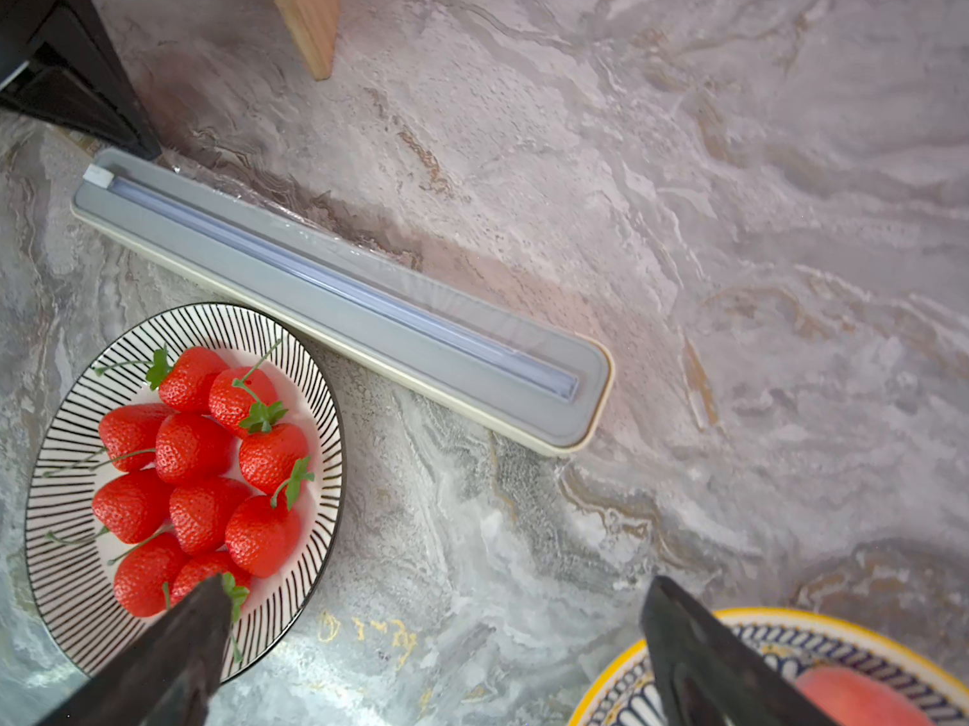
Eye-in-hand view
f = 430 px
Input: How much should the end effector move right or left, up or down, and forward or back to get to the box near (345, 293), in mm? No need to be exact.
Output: Using the gripper's own axes, the move from the fingertips to the box near (345, 293) is 47 mm to the left, 13 mm up and 160 mm forward.
